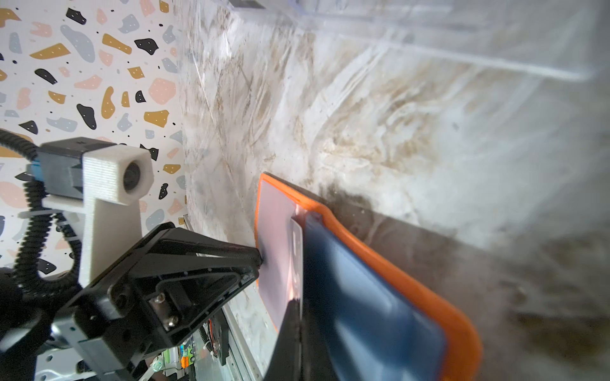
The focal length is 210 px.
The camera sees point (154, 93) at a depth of 526 millimeters.
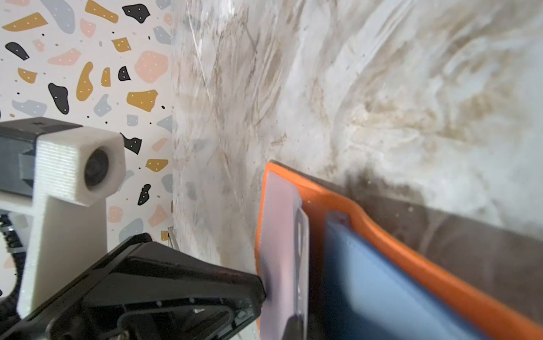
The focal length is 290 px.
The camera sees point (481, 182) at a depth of 59 millimeters.
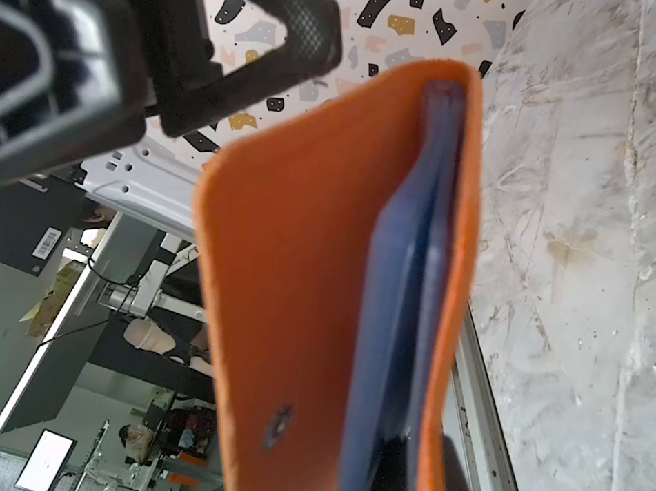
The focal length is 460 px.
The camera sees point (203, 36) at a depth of 152 millimeters.
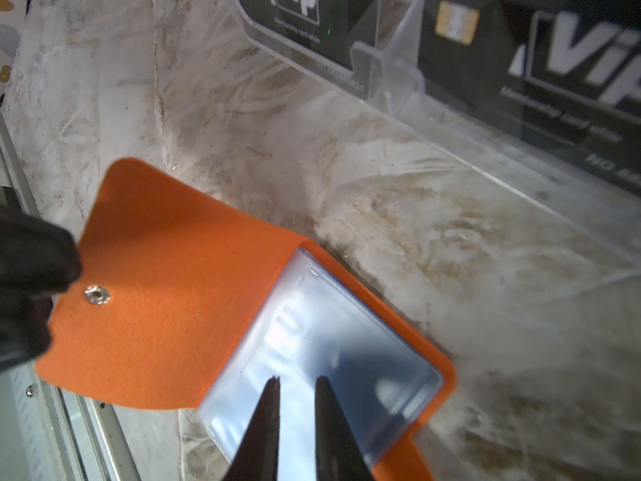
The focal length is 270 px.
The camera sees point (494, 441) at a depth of 91 millimeters.
